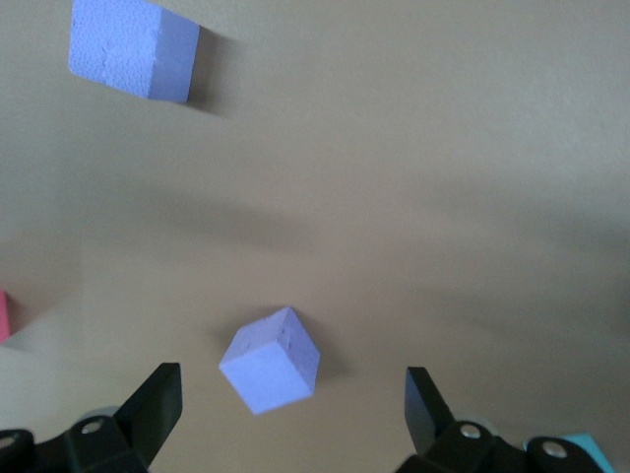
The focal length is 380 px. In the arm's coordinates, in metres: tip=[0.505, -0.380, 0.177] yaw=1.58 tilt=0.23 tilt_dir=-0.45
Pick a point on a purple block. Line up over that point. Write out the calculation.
Purple block: pixel (271, 360)
Spot straight below the gripper: (328, 249)
Error right in the image ~ -0.044 m
Error up in the image ~ -0.079 m
Image right, in the arm's axes = (cos(yaw), sin(yaw)) = (cos(1.58), sin(1.58)) = (-0.009, 1.000)
Image up, in the arm's axes = (-sin(yaw), cos(yaw)) = (-1.000, -0.009)
Move = error right * image right + error up * image up = -0.044 * (-0.009, 1.000) + (-0.079) * (-1.000, -0.009) = (0.079, -0.043) m
New position = tip + move = (0.505, -0.380) + (0.079, -0.043) = (0.584, -0.423) m
Length of the move = sqrt(0.079**2 + (-0.043)**2) = 0.090 m
Lined up before the move (within 0.02 m)? 0.090 >= 0.02, so no
